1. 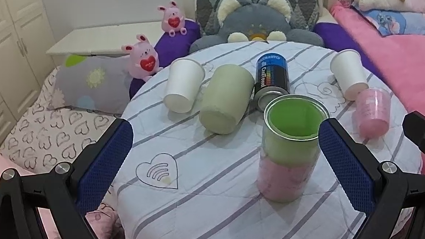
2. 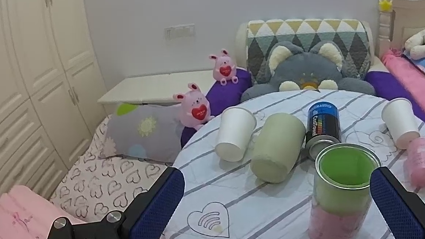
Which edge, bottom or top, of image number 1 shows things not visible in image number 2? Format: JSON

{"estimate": "bottom"}

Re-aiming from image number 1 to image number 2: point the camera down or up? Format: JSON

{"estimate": "up"}

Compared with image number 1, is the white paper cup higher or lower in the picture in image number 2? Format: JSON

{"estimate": "lower"}

